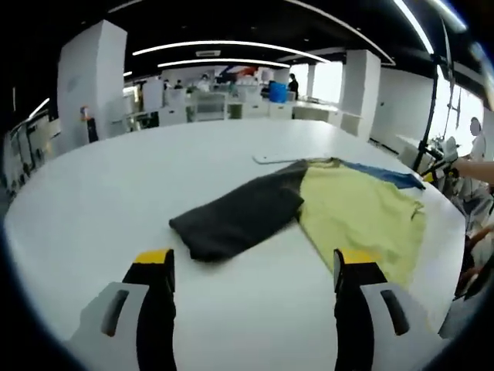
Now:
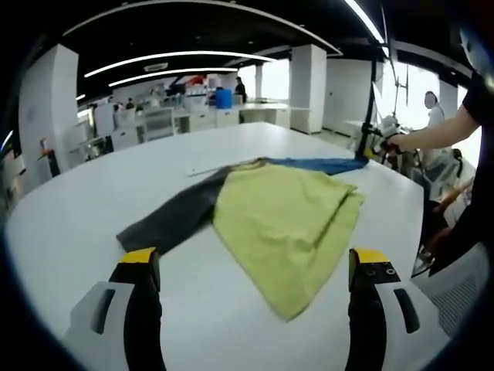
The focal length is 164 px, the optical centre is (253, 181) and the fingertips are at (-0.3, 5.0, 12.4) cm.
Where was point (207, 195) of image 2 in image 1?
[287, 188]
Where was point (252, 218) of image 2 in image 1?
[339, 219]
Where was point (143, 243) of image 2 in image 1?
[211, 235]
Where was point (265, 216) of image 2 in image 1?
[351, 220]
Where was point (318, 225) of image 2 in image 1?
[400, 238]
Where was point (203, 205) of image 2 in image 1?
[284, 197]
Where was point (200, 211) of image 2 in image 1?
[284, 204]
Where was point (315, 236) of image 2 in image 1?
[399, 248]
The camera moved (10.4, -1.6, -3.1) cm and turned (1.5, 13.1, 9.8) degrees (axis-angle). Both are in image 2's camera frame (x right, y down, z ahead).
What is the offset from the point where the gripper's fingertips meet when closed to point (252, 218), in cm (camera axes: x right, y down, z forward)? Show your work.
In image 1: (339, 219)
Lens distortion: too large to triangulate
Depth ≈ 31.4 cm
Right of the camera = (x − centre x) × depth ÷ focal length = (252 − 253) × 31.4 ÷ 164 = -0.2 cm
Down from the camera = (y − centre y) × depth ÷ focal length = (218 − 181) × 31.4 ÷ 164 = 7.1 cm
Offset = (right, down, depth) − fingertips = (-0.2, 7.1, 31.4) − (-0.3, 5.0, 12.4) = (0.1, 2.1, 19.0) cm
Between the fingers? no
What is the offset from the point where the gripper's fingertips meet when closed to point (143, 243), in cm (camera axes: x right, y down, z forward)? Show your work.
In image 1: (211, 235)
Lens distortion: too large to triangulate
Depth ≈ 22.8 cm
Right of the camera ≈ -19.7 cm
Down from the camera ≈ 11.0 cm
Offset = (right, down, depth) − fingertips = (-19.7, 11.0, 22.8) − (-0.3, 5.0, 12.4) = (-19.4, 6.0, 10.4) cm
Between the fingers? no
